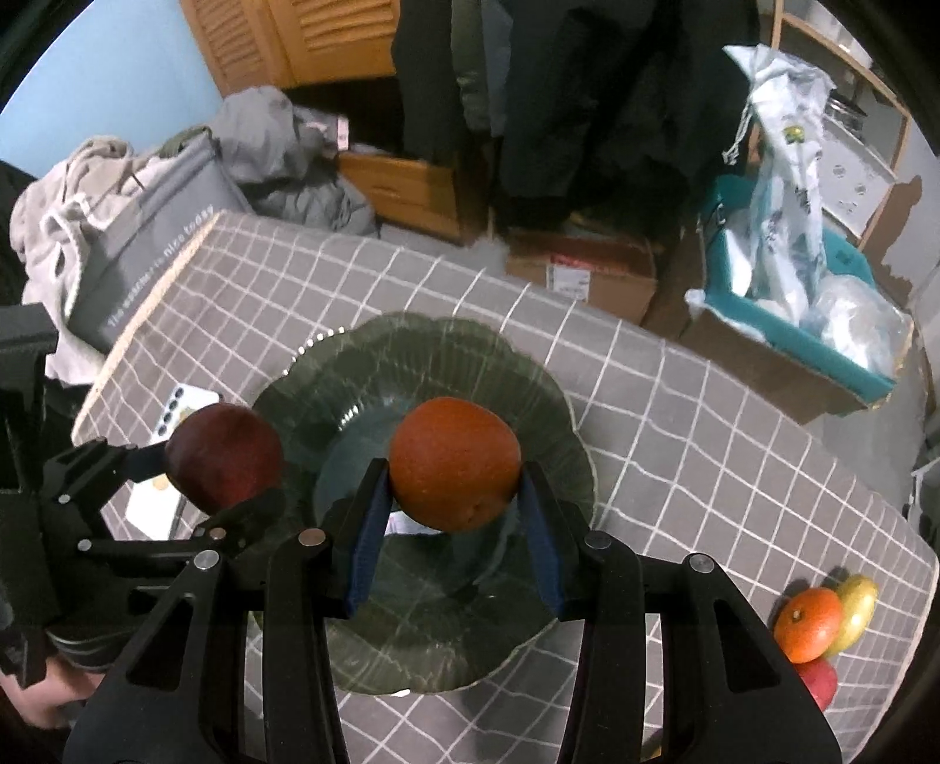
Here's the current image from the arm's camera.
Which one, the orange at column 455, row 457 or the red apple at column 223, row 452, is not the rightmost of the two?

the red apple

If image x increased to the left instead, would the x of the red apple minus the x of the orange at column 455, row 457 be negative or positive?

positive

